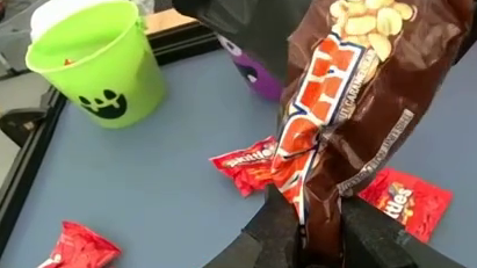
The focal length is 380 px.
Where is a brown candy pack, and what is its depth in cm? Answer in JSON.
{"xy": [375, 40], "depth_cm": 8.5}
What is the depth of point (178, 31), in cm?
60.3
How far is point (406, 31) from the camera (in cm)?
8.3
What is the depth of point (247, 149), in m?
0.409
